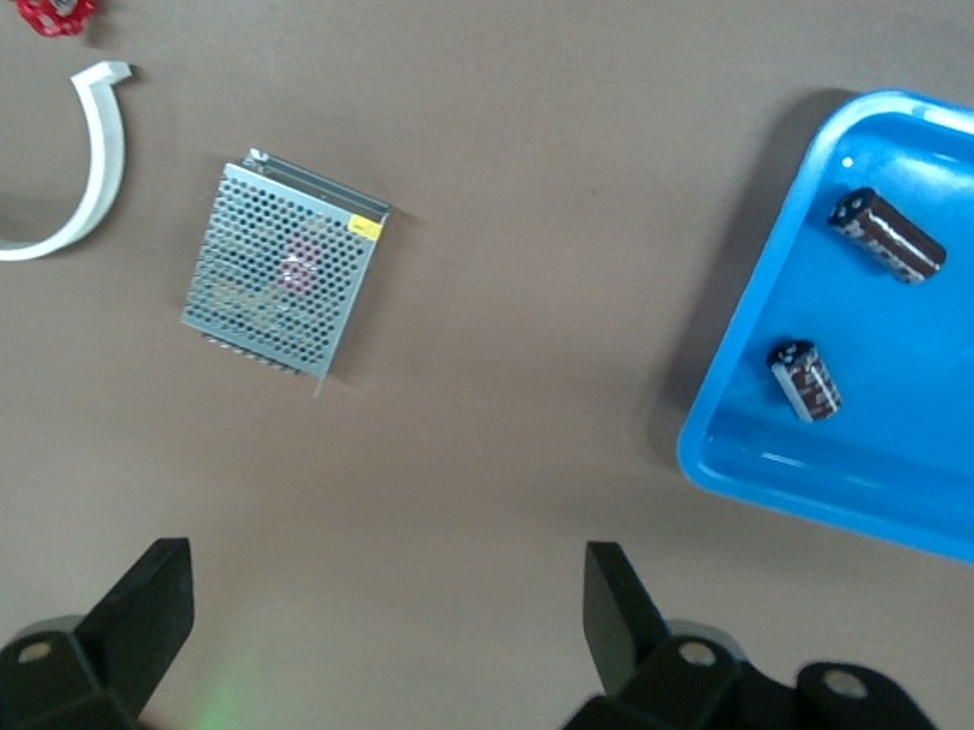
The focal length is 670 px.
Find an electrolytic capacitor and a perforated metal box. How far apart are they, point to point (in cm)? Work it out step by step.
Electrolytic capacitor: at (864, 219), depth ~ 38.1 cm
Perforated metal box: at (289, 244), depth ~ 40.4 cm
Gap in the image plane ~ 33.6 cm
Depth gap = 40.4 - 38.1 = 2.3 cm
Distance = sqrt(gap in the image plane**2 + depth gap**2) = sqrt(33.6**2 + 2.3**2) = 33.7 cm
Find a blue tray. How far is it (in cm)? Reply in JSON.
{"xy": [883, 468], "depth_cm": 45.9}
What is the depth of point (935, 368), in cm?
43.4
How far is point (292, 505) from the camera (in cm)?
51.1
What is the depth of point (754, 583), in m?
0.502
